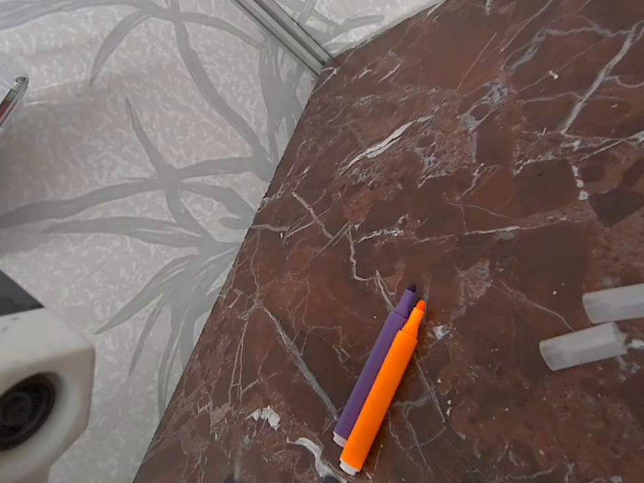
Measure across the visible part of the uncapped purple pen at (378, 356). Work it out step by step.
Physical size: about 12.1 cm
Edges: (336, 442), (413, 287)
Size in the image = sqrt((413 - 336)^2 + (442 - 287)^2) = 173 px
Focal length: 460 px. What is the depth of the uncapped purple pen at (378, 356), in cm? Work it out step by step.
Distance = focal length * physical size / size in the image = 460 * 12.1 / 173 = 32.2 cm
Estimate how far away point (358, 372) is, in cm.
37.0
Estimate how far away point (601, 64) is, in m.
0.324
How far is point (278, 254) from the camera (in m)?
0.560
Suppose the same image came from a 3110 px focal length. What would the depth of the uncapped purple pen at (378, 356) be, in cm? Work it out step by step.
Distance = focal length * physical size / size in the image = 3110 * 12.1 / 173 = 217.5 cm
